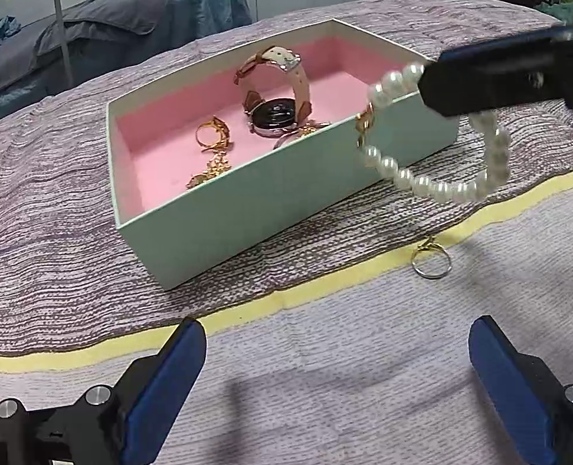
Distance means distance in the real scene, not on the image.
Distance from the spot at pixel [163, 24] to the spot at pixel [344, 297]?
82.7 centimeters
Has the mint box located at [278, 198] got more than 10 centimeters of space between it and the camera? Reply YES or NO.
YES
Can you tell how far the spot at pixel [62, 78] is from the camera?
74.5 centimeters
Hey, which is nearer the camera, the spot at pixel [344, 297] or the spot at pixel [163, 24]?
the spot at pixel [344, 297]
